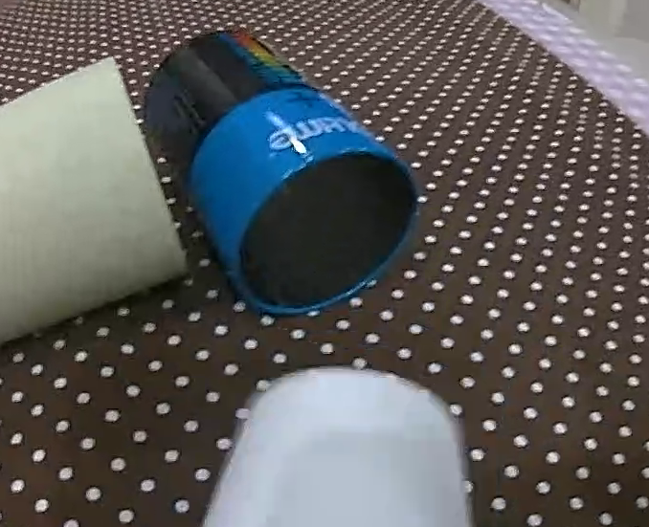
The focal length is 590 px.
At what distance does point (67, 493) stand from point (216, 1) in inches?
14.83

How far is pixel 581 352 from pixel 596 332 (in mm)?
13

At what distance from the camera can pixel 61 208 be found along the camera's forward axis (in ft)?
0.432

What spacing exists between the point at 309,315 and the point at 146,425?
0.062 meters

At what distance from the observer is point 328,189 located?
0.153m

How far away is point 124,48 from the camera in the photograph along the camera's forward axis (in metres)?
0.343

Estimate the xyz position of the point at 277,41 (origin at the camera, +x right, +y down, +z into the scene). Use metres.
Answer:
(-0.029, -0.141, 0.351)

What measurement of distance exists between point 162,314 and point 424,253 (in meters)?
0.095

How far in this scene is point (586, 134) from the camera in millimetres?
299

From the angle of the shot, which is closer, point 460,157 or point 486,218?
point 486,218

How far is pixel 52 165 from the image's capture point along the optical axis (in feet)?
0.427

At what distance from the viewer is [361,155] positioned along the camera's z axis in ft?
0.491

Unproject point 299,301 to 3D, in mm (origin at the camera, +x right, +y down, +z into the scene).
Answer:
(-8, 12, 180)

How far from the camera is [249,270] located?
160 millimetres

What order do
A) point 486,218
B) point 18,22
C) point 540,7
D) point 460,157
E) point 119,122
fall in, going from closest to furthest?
1. point 119,122
2. point 486,218
3. point 460,157
4. point 18,22
5. point 540,7

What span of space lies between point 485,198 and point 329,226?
0.351ft

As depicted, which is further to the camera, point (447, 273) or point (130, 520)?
point (447, 273)

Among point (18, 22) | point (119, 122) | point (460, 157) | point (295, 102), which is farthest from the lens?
point (18, 22)

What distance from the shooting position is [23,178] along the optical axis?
12.9 centimetres

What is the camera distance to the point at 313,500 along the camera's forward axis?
0.274 feet

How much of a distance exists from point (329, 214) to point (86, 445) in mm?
93

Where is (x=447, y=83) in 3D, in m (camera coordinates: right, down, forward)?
(0.069, -0.105, 0.322)

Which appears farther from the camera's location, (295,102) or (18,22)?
(18,22)
